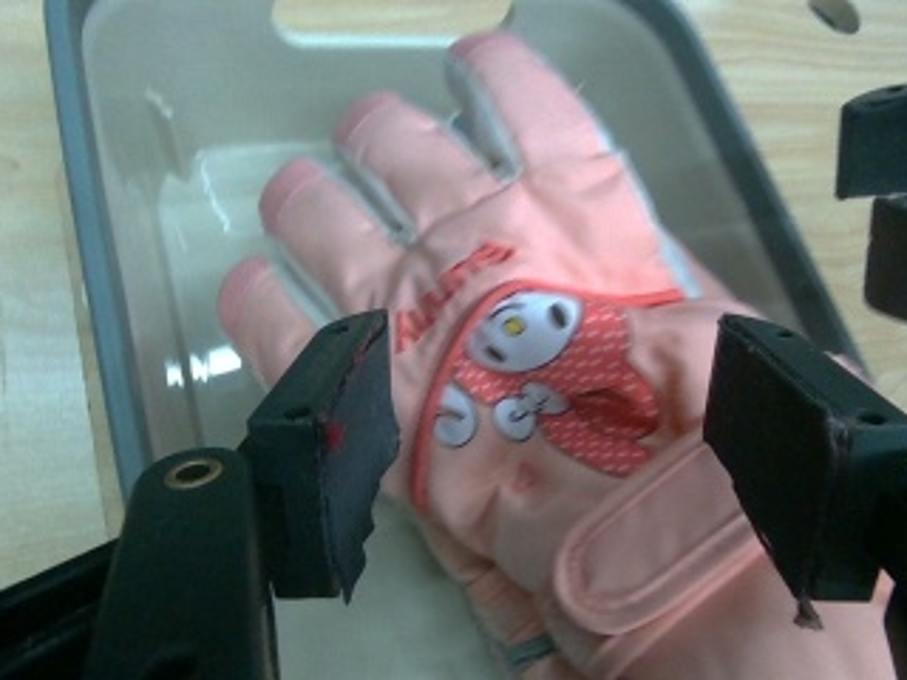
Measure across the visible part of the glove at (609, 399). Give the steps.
Real size ≈ 8.8 cm
Edge pixels: (428, 545), (733, 300)
Size in pixels = sqrt((733 - 428)^2 + (545 - 300)^2) = 391 px
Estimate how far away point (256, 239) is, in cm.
22.7
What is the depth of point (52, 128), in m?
0.22
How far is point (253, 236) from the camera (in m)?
0.23
